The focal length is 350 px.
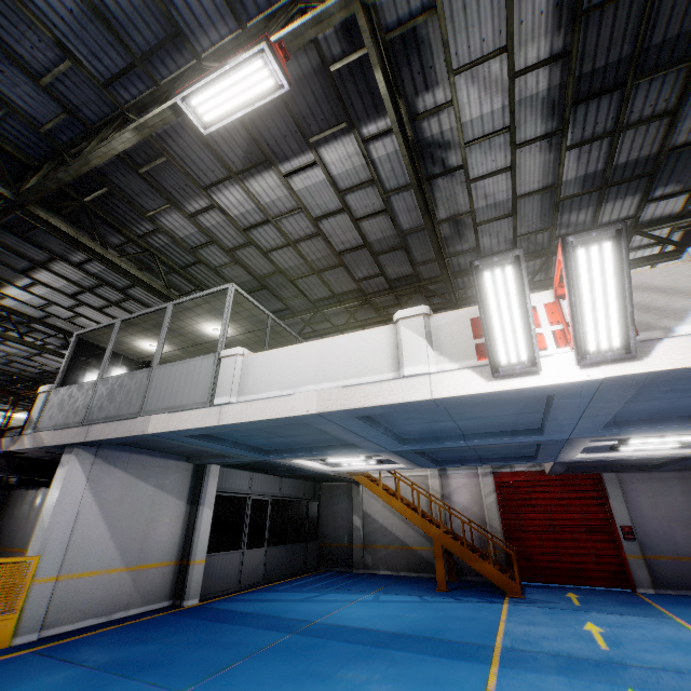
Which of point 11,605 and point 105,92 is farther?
point 11,605

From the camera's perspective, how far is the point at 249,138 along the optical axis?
23.2 ft

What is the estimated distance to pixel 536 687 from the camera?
515cm

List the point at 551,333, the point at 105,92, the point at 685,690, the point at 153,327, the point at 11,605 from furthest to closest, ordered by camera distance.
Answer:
1. the point at 153,327
2. the point at 11,605
3. the point at 105,92
4. the point at 685,690
5. the point at 551,333

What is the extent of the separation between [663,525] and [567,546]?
3.20 meters

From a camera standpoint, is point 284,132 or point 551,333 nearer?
point 551,333

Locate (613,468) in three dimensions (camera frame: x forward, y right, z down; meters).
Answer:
(12.79, 9.93, 4.54)

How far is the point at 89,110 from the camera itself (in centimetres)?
658

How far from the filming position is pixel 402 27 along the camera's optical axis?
538 cm

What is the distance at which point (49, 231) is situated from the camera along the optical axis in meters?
9.29

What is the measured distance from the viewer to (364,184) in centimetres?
793

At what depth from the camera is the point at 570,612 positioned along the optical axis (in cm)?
916

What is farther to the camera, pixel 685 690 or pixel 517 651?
pixel 517 651

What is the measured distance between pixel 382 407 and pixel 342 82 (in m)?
5.72

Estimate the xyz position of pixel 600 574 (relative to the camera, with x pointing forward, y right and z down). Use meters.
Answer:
(12.31, 9.10, 8.18)

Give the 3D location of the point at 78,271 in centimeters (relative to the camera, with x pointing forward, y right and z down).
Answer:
(1093, -845, -234)

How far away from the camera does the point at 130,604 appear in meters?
8.77

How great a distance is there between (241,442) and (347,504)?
10.1 m

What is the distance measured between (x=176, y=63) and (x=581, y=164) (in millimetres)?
8249

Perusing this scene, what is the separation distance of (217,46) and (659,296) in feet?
24.7

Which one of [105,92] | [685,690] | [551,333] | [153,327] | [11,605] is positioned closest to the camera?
[551,333]

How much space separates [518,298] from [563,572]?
1367 cm

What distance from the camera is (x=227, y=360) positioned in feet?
23.1
